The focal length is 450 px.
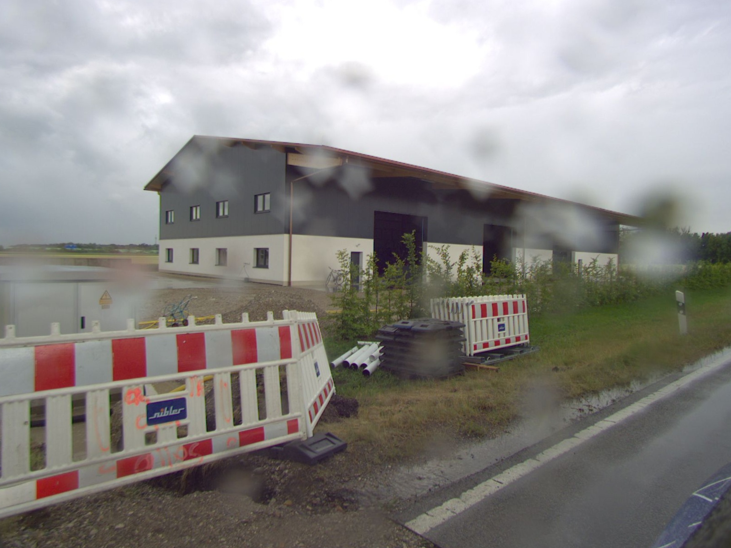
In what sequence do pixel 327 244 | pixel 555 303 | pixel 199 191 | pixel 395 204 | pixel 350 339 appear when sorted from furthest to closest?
pixel 199 191 > pixel 395 204 > pixel 327 244 > pixel 555 303 > pixel 350 339

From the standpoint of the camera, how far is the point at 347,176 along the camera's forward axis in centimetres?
3021

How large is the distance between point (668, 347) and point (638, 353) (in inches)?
42.1

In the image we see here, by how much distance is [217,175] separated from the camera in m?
33.5

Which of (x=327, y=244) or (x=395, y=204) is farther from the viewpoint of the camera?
(x=395, y=204)

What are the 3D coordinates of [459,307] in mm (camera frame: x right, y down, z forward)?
(1727, 593, 8534)

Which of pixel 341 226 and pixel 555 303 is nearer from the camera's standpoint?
pixel 555 303

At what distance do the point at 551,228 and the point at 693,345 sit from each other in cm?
4503

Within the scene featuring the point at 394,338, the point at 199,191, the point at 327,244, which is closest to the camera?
the point at 394,338

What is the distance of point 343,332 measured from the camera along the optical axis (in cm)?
925

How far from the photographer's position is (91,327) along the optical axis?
24.3ft

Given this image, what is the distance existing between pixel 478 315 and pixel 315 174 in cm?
2157

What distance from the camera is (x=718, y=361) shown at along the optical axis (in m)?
7.21

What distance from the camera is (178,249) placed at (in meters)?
39.3

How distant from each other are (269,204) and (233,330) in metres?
17.4

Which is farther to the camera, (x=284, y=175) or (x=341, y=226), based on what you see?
(x=341, y=226)

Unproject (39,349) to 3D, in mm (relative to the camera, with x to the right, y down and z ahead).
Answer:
(-5118, 1147, 6891)

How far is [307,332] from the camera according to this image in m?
11.8

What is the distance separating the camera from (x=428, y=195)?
36099mm

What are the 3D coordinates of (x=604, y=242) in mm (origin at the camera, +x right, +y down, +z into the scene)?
(30970, -3971, 60955)

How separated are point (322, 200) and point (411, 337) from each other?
2243 cm

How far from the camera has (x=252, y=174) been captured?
29619 millimetres

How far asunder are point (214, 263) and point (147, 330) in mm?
22843
